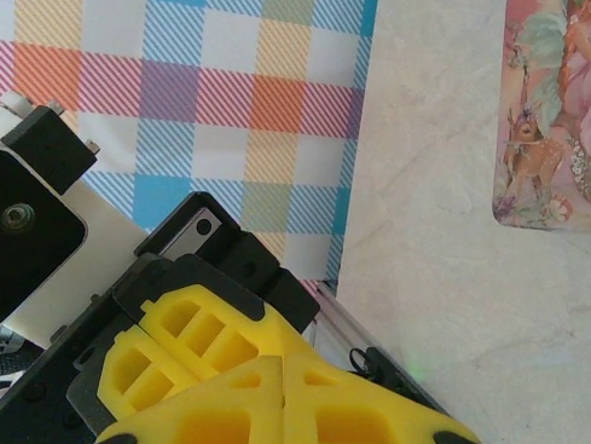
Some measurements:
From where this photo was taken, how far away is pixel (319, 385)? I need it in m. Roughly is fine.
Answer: The camera is separated from pixel (319, 385) by 0.08 m.
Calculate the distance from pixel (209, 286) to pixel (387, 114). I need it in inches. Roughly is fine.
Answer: Between pixel (209, 286) and pixel (387, 114), the distance is 23 in.
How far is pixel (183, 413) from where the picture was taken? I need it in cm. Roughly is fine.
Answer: Pixel (183, 413) has a depth from the camera of 7 cm.
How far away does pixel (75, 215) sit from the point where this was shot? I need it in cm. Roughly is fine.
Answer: Measured from the camera, pixel (75, 215) is 13 cm away.
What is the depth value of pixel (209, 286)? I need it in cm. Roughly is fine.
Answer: The range from the camera to pixel (209, 286) is 13 cm.
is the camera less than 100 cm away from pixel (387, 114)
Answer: yes
